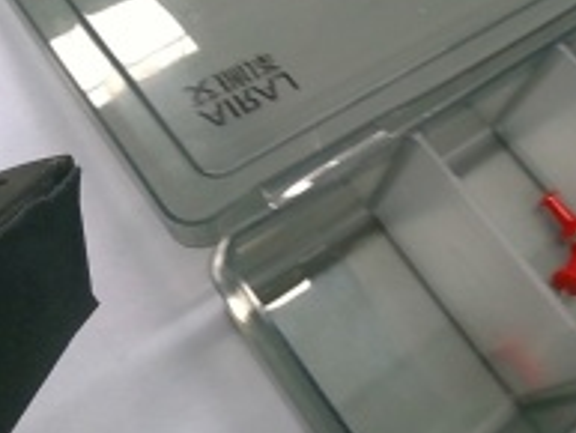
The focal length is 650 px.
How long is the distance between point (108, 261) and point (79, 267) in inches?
3.03

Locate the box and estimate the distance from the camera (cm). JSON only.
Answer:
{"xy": [329, 318], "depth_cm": 16.2}

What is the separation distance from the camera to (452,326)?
6.48 inches

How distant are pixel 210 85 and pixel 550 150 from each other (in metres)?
0.10

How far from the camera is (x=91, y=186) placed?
16.8cm

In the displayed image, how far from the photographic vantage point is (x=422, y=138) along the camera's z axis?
5.32 inches

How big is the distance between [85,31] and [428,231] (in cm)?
11.1

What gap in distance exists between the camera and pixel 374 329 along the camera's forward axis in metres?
0.16

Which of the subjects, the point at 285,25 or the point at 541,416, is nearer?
the point at 541,416

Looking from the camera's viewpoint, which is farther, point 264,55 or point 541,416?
point 264,55

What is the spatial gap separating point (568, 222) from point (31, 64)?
153 millimetres

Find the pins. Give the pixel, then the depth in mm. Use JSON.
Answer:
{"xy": [574, 273], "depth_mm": 167}

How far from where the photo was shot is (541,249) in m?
0.17

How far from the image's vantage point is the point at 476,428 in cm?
15.6

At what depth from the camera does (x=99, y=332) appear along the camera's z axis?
0.15 metres

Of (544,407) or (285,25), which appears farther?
(285,25)

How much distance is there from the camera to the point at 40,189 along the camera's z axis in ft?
0.26

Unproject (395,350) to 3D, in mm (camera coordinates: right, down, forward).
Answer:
(27, 33, 161)

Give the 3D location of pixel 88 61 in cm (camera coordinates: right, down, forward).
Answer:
(-5.5, -4.3, 18.1)
